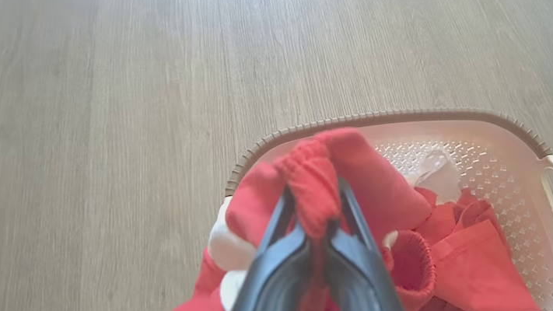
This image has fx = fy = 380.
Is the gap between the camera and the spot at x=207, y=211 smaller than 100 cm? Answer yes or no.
Yes

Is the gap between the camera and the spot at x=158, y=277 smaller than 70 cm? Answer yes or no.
Yes

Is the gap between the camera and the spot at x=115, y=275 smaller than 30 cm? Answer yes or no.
No

